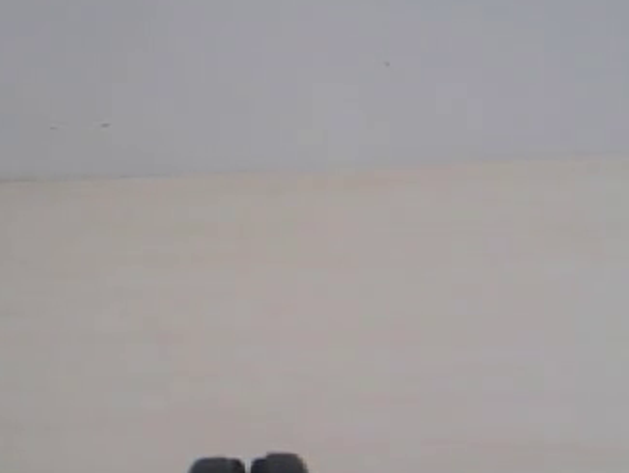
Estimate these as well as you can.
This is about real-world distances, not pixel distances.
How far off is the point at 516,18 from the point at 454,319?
~25.3 cm
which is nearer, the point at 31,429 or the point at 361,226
The point at 31,429.
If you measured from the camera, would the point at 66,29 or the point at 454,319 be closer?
The nearer one is the point at 454,319.
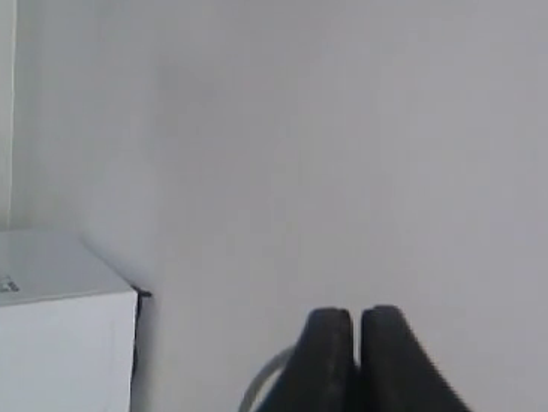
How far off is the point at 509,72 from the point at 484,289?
~19.1 cm
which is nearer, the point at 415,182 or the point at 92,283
The point at 415,182.
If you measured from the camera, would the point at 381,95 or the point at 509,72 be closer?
The nearer one is the point at 509,72.
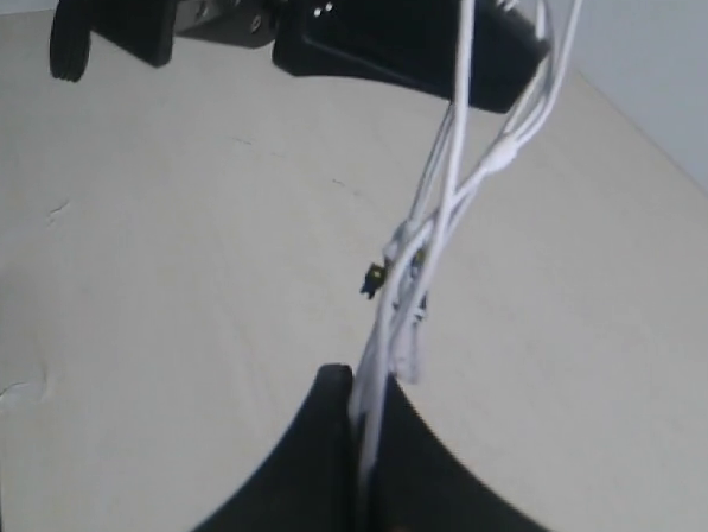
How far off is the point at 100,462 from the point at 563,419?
~36.5 cm
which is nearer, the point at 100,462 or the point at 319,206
The point at 100,462.
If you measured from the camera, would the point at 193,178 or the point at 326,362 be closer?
The nearer one is the point at 326,362.
